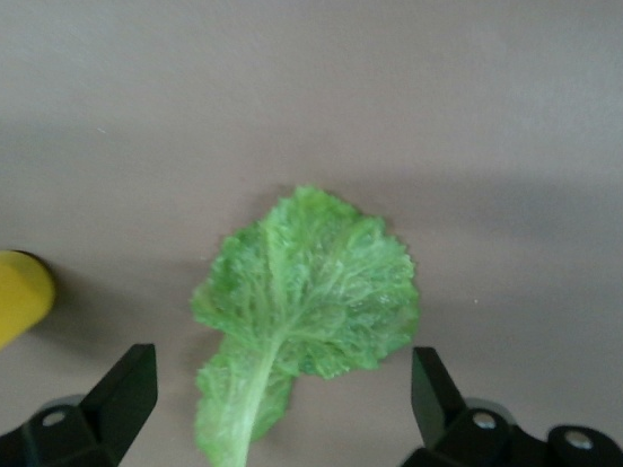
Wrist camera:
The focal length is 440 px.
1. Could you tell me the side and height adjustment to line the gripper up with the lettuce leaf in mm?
Right 7 mm, then up 0 mm
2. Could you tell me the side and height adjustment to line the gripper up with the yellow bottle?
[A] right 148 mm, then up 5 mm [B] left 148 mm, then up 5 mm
B
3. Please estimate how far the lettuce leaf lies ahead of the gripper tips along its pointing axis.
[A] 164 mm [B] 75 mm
B
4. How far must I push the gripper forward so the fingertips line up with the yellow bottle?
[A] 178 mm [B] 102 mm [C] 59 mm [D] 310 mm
C
